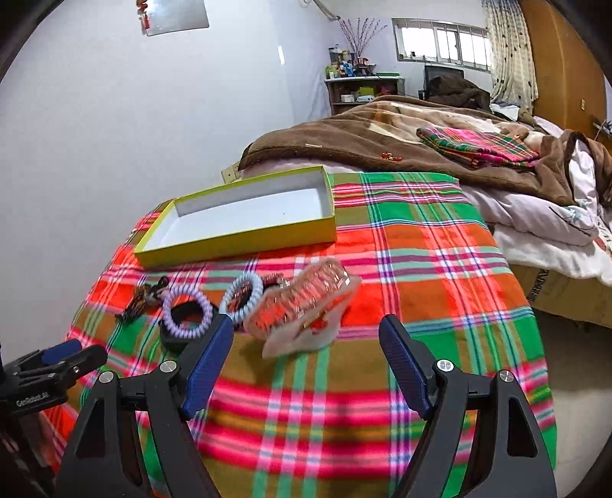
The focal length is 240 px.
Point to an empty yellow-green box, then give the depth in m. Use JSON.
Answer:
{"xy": [244, 233], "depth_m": 0.248}

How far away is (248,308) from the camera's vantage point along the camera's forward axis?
0.598 feet

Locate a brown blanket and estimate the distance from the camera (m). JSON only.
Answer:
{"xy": [383, 141], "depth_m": 0.564}

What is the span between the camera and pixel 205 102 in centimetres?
93.4

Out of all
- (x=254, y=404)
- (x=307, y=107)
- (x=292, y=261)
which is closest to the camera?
(x=254, y=404)

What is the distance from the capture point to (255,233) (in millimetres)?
249

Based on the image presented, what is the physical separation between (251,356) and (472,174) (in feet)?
1.736

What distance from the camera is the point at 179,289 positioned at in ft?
0.643

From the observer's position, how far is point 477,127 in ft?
2.285

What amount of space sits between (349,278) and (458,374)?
0.110 meters

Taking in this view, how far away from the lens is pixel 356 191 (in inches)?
13.16

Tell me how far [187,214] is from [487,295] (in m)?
0.455

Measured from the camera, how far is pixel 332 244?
0.256 metres

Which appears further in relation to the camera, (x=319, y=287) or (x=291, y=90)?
(x=291, y=90)

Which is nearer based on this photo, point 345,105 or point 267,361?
point 267,361

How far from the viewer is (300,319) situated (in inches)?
5.65

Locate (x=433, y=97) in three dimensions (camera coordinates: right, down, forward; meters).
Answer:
(1.116, -1.379, 1.466)

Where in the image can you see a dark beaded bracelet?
[138,300]

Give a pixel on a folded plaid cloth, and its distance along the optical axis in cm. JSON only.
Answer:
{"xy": [478, 147], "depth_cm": 42.6}

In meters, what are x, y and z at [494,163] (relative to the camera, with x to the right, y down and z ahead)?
(0.495, -0.244, 0.427)

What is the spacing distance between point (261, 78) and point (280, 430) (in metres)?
1.669

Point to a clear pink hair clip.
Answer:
(306, 306)

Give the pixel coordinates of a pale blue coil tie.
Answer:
(243, 297)
